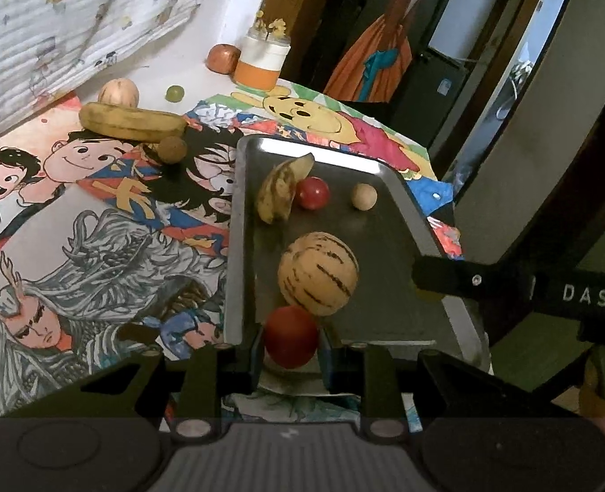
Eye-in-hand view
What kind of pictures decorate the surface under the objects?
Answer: Colorful cartoon and comic-style drawings
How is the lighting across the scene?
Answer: It is uneven, brighter at the upper left and dimmer toward the bottom and right.
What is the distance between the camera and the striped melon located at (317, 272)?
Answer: 18.5 centimeters
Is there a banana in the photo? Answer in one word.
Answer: Yes
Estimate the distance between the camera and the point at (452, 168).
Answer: 227.8 centimeters
